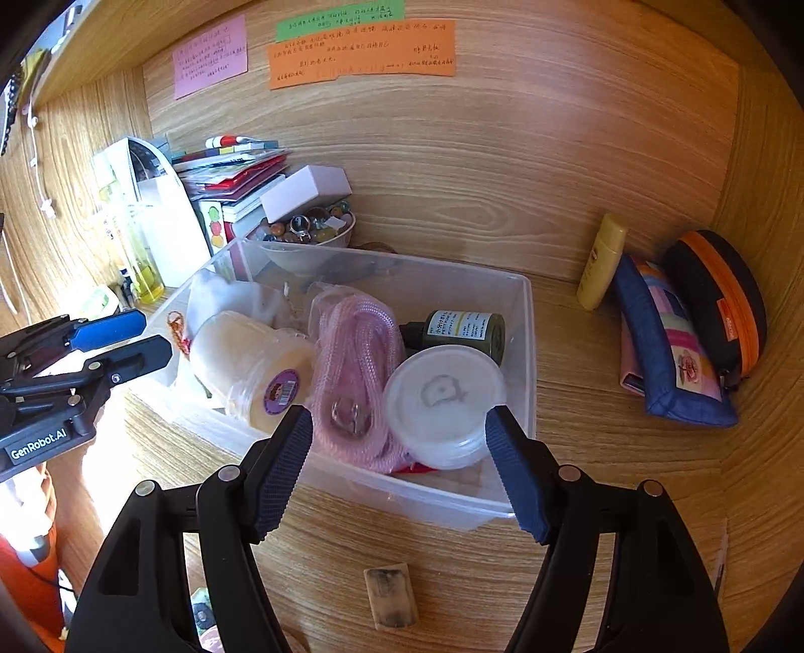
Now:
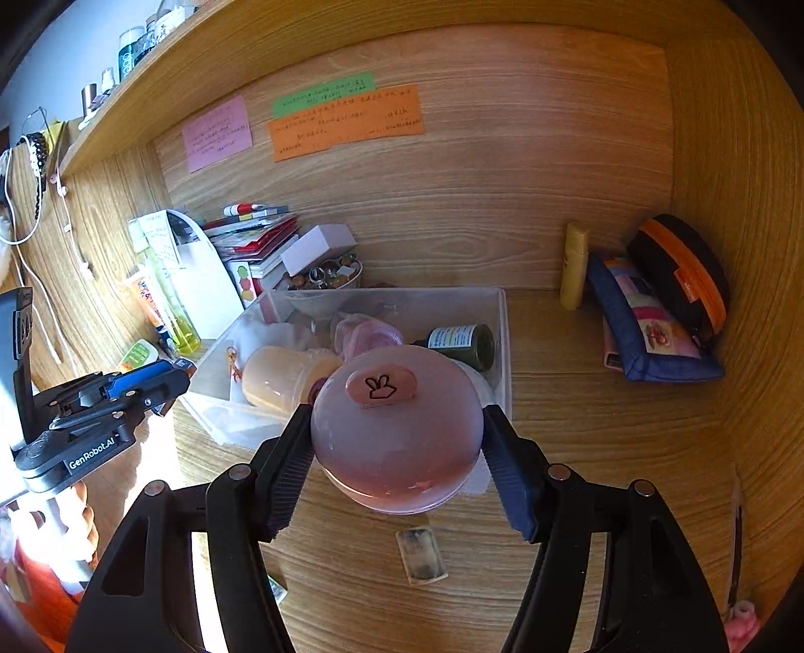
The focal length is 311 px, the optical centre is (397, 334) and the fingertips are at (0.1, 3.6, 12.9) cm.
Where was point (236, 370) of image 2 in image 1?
[182, 339]
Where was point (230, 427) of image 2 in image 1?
[177, 405]
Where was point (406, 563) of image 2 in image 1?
[373, 607]
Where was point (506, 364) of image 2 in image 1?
[531, 374]
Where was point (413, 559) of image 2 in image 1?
[382, 603]
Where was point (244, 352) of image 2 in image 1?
[198, 317]
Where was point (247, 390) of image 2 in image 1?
[197, 363]
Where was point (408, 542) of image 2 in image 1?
[378, 583]
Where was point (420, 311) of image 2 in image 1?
[418, 283]
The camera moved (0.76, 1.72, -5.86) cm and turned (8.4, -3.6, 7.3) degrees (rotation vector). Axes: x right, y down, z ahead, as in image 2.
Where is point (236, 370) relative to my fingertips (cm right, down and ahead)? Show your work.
Same point in image 1: (182, 339)
Lens distortion: large, but it has little effect on this depth
Without the rotation = (182, 339) rotated by (-8.4, 3.6, -7.3) degrees = (211, 410)
Disparity in y = 410 - 370 = 40 px
Pixels from centre = 410 - 334 = 76 px
Depth = (focal length * move down - pixels from centre * move ahead) / disparity = (311 * 1.72 - 76 * (-5.86)) / 40 = (534.92 - (-445.36)) / 40 = 980.28 / 40 = 24.5 cm
Right of the camera ≈ -14.1 cm
Down from the camera ≈ 3.2 cm
Offset = (right, down, depth) - fingertips = (-14.1, 3.2, 24.5) - (0.1, 3.6, 12.9) = (-14.2, -0.4, 11.6) cm
Between the fingers? no
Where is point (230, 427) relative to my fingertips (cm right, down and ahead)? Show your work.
Same point in image 1: (177, 405)
Lens distortion: too large to triangulate
Depth ≈ 22.9 cm
Right of the camera ≈ -14.2 cm
Down from the camera ≈ 8.0 cm
Offset = (right, down, depth) - fingertips = (-14.2, 8.0, 22.9) - (0.1, 3.6, 12.9) = (-14.3, 4.4, 10.0) cm
Between the fingers? no
